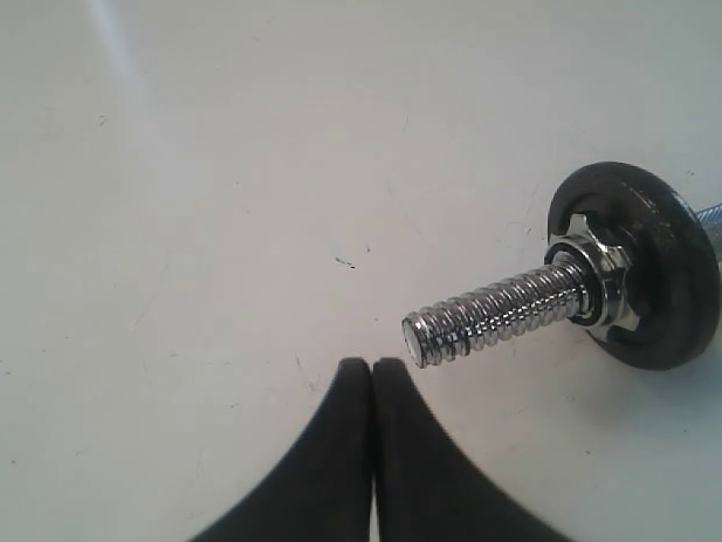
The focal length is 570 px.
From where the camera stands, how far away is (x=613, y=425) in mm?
251

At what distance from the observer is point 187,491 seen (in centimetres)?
24.6

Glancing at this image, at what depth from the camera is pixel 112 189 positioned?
38.1 cm

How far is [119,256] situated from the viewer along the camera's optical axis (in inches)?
13.28

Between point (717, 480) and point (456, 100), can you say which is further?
point (456, 100)

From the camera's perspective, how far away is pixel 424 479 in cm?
7.5

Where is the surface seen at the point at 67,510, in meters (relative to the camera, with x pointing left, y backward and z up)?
(0.121, -0.245, -0.099)

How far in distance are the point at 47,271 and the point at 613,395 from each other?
305mm

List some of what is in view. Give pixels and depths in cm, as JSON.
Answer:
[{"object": "plate", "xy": [651, 267], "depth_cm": 22.1}, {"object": "collar nut", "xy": [598, 286], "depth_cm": 23.1}]

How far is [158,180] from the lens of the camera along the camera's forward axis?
384mm

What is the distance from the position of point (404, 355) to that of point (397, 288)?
41mm

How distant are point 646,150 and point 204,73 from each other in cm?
34.9

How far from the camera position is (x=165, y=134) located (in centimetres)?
42.3

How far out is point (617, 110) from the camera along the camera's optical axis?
0.41 meters

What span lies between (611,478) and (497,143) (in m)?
0.23

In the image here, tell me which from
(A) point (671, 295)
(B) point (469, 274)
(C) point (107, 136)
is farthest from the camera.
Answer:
(C) point (107, 136)

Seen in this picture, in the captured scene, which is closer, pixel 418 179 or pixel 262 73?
pixel 418 179

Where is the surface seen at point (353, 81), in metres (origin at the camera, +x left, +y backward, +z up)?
(0.006, -0.463, 0.154)
